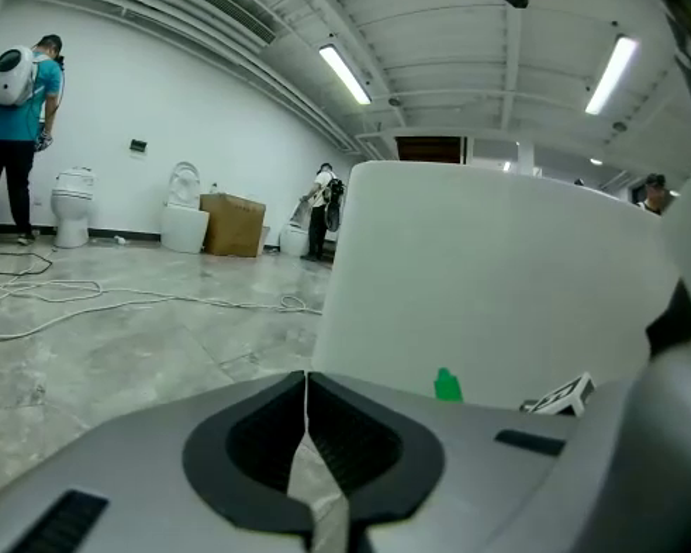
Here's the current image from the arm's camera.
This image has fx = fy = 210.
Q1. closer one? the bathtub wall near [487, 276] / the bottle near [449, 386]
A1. The bottle is in front.

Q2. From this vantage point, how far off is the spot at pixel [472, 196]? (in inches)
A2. It's roughly 15.1in from the lens.

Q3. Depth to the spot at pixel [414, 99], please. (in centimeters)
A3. Maybe 290.4cm.

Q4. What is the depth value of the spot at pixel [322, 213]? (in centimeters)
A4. It's about 335.7cm away.

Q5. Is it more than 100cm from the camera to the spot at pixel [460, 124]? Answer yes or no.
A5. yes

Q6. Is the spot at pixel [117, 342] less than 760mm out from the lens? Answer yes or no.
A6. yes

